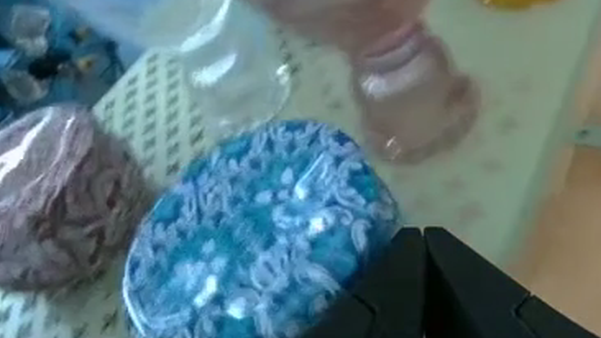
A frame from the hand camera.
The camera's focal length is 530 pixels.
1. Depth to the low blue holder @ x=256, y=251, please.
10.8 centimeters.
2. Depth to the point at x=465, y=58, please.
17.5 centimeters.
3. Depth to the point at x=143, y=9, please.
16.2 centimeters.
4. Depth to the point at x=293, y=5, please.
11.6 centimeters.
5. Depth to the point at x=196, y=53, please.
18.8 centimeters.
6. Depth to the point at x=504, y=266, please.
12.4 centimeters.
